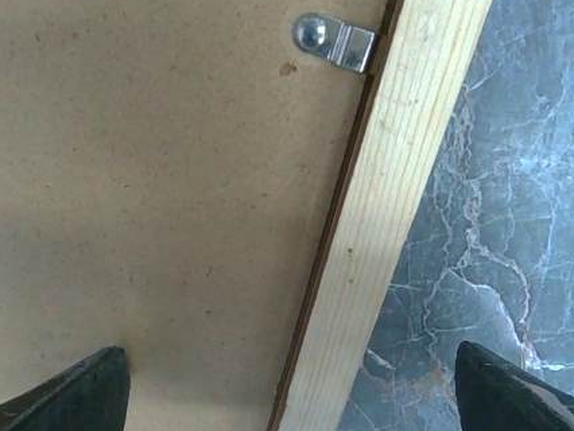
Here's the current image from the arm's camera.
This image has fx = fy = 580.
The metal clip located at 333,41 is located 3 in from the end effector's fingertips.
